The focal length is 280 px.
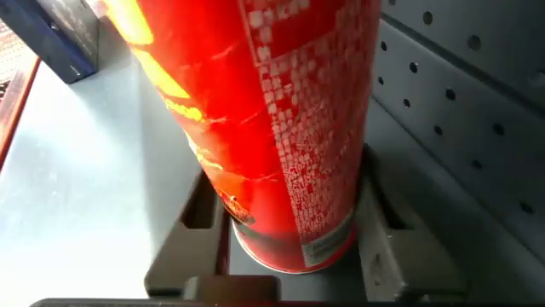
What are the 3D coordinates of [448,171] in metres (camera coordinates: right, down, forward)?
(0.099, 0.011, 0.155)

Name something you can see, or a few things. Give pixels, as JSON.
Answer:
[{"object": "can", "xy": [281, 128]}]

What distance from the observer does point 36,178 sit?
0.749 feet

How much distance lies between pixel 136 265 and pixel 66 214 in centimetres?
8.0

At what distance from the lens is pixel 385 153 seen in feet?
0.573

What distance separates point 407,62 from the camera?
0.146 meters

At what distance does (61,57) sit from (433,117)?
0.328m

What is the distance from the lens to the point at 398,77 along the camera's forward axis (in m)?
0.159

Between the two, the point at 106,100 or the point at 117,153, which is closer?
the point at 117,153

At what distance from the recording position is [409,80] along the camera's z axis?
152 millimetres

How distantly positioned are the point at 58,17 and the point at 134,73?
0.265 feet

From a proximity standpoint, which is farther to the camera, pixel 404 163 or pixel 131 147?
pixel 131 147

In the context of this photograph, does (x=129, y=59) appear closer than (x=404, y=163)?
No

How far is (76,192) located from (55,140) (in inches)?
2.83

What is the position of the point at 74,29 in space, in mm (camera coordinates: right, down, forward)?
(-204, -127, 283)

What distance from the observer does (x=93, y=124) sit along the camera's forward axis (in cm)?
25.1

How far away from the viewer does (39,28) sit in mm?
246

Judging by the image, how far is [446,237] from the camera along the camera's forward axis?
0.141m
